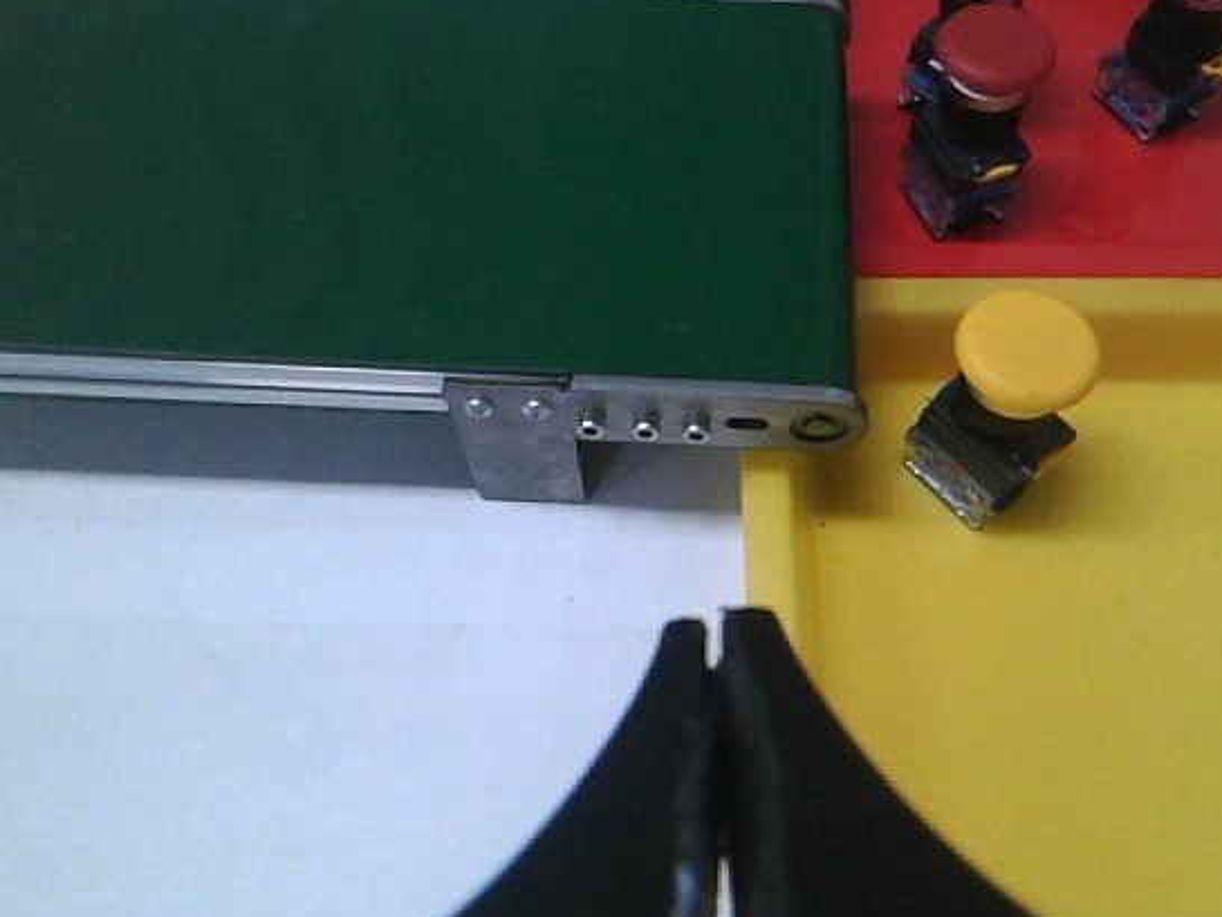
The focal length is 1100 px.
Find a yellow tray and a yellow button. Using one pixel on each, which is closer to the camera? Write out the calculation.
Yellow tray: pixel (1149, 693), depth ≈ 31.9 cm
Yellow button: pixel (1028, 353), depth ≈ 28.9 cm
Depths: 28.9 < 31.9
Closer: yellow button
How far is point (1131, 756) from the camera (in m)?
0.310
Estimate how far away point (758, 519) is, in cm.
31.3
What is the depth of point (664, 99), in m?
0.341
